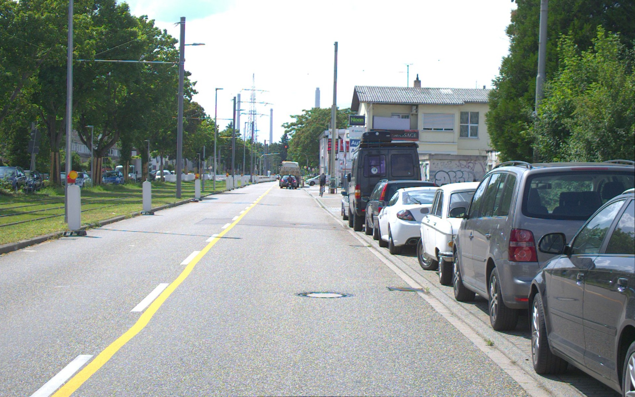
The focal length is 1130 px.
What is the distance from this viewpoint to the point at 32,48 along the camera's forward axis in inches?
2305

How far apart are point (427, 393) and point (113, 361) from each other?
119 inches

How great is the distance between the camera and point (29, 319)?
11901 millimetres

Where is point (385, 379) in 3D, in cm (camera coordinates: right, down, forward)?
(54, 140, 864)

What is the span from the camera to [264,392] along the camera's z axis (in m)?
8.08

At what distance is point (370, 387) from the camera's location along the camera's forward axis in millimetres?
8364

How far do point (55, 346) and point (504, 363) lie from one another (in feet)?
13.1

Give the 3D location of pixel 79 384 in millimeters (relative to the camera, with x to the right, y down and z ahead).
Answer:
(-1820, 1454, 8730)

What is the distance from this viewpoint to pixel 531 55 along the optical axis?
4060 centimetres

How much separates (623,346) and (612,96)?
83.0 feet

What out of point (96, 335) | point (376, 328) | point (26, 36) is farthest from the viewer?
point (26, 36)

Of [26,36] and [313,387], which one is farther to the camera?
[26,36]

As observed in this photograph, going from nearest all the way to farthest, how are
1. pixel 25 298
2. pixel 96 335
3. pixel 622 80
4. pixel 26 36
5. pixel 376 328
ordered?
pixel 96 335 < pixel 376 328 < pixel 25 298 < pixel 622 80 < pixel 26 36

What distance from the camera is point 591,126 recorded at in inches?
1276

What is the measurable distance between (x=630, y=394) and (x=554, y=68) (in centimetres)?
3230

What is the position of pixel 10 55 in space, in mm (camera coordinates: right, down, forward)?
(-14985, -6803, 55735)

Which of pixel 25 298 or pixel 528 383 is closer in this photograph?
pixel 528 383

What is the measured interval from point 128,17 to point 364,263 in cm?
5879

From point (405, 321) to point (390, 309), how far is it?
1.01m

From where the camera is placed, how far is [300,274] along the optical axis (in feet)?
57.6

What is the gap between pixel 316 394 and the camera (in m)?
8.05

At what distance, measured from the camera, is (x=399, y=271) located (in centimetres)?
1860

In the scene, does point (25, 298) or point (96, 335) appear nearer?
point (96, 335)
